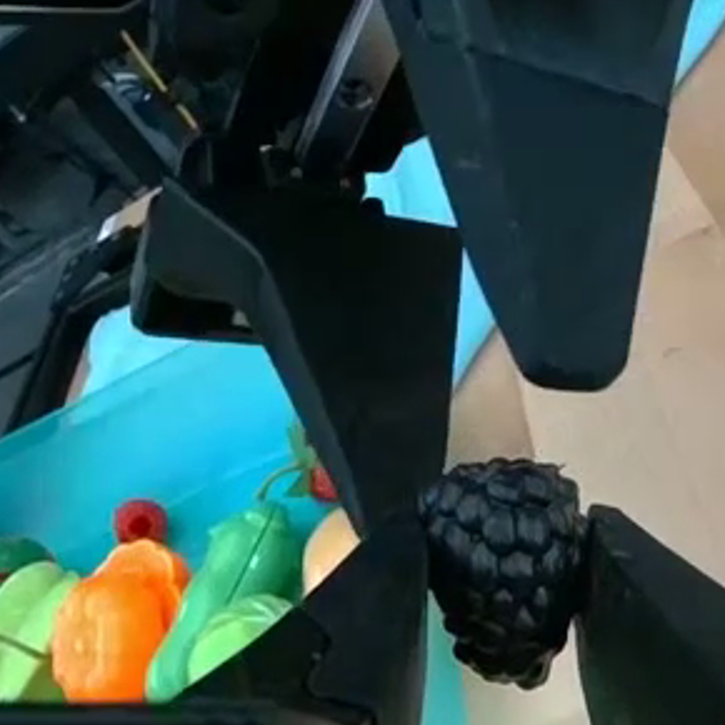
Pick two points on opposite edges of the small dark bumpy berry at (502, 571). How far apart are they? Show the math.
Physical span ≈ 2.7 cm
Edges: (502, 461), (502, 681)
Span in the image = 681 − 461 = 220 px
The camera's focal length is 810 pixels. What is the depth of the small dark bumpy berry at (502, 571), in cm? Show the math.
Distance = focal length × physical span / span in the image = 810 × 2.7 / 220 = 9.9 cm
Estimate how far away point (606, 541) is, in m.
0.093
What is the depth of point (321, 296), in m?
0.135
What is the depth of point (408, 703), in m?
0.079
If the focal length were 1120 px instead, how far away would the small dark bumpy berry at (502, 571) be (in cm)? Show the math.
Distance = focal length × physical span / span in the image = 1120 × 2.7 / 220 = 13.7 cm
